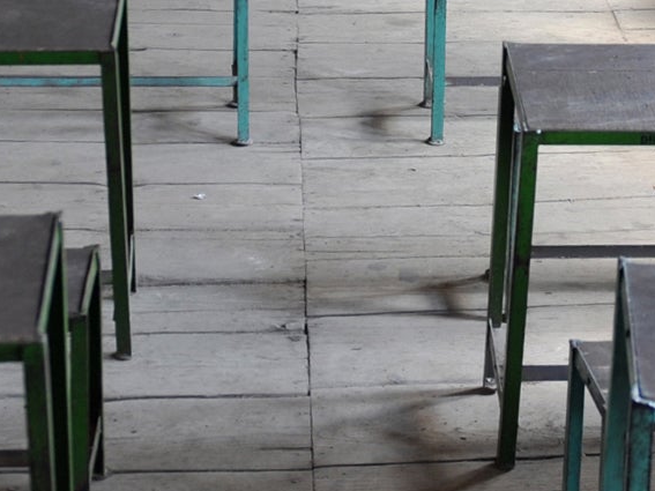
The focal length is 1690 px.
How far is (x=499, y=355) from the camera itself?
297cm

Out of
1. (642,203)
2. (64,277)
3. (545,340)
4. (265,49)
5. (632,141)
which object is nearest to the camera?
(64,277)

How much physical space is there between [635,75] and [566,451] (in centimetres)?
74

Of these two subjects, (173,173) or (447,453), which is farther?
(173,173)

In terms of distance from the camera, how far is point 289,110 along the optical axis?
4.44 meters

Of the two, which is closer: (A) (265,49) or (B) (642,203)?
(B) (642,203)

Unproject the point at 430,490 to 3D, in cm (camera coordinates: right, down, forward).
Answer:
(16, 39, 269)

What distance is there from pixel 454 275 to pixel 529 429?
2.10 ft

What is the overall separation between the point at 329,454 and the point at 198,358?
0.42 m

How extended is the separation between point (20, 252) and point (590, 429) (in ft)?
4.37

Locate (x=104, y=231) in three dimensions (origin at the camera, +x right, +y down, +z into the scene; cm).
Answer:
(-48, -3, 365)

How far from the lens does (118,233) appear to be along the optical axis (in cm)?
298

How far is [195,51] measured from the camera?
4.85 metres

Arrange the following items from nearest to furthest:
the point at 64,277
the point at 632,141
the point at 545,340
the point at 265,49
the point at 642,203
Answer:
the point at 64,277 < the point at 632,141 < the point at 545,340 < the point at 642,203 < the point at 265,49

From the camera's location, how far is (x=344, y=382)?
3.03 m

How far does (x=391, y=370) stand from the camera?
3.07 m

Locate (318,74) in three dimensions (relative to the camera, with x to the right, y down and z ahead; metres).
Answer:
(-0.03, -0.48, 4.73)

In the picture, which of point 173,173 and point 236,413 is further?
point 173,173

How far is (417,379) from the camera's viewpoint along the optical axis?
304cm

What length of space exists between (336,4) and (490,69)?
84 centimetres

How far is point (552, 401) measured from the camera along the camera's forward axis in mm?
2988

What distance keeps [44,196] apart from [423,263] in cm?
90

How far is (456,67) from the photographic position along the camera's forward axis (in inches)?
188
